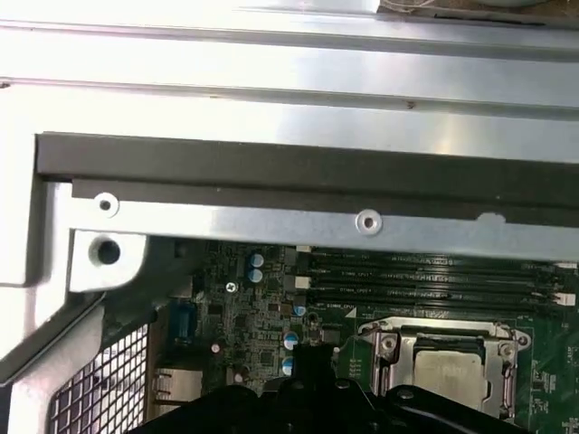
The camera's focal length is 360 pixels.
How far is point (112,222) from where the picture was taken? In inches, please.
2.7 inches
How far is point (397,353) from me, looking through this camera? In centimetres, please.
20.7 centimetres
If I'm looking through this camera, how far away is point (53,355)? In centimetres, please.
8.3 centimetres
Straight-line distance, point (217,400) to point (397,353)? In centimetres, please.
13.6 centimetres
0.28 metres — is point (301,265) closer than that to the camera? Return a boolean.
true
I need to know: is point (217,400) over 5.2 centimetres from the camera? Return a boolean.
true
